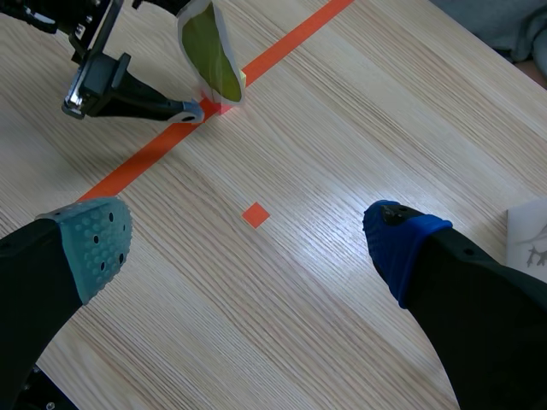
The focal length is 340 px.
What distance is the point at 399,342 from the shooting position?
31.0cm

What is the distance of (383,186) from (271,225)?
13.0 centimetres

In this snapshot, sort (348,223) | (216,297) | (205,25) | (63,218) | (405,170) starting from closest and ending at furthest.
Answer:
1. (63,218)
2. (205,25)
3. (216,297)
4. (348,223)
5. (405,170)

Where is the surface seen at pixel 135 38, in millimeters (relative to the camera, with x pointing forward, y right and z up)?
(364, -157, 181)

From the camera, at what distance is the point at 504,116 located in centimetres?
41.6

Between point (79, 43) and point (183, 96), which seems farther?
point (183, 96)

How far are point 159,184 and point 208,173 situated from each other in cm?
4.7

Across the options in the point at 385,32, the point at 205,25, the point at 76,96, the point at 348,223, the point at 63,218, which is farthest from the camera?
the point at 385,32

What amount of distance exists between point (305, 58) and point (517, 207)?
293mm

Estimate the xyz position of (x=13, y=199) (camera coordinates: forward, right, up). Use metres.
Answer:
(0.293, -0.236, 0.003)

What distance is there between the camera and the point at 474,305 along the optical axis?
73 mm

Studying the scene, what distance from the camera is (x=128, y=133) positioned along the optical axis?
32.9 cm

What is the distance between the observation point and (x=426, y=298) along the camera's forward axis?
92mm

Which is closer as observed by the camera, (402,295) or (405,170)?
(402,295)

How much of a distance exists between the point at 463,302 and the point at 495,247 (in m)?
0.341

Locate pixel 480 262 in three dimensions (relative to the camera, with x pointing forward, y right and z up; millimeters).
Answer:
(74, 45, -13)

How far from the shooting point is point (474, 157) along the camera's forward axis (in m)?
0.389

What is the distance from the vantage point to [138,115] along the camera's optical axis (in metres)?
0.269

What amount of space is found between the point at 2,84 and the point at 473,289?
42.3 centimetres

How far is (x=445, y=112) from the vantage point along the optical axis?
40.2 centimetres

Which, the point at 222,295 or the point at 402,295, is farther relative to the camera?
the point at 222,295

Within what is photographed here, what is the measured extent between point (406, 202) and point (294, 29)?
0.245m

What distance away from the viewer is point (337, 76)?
0.393m
